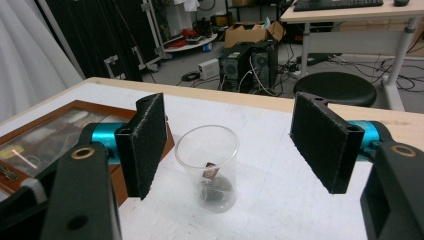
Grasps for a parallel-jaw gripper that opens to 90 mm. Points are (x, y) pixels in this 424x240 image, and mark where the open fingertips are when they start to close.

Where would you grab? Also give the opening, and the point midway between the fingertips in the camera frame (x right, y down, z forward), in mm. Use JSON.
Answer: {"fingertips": [[172, 172], [248, 154]], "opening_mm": 90, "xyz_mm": [-1, 51, 251]}

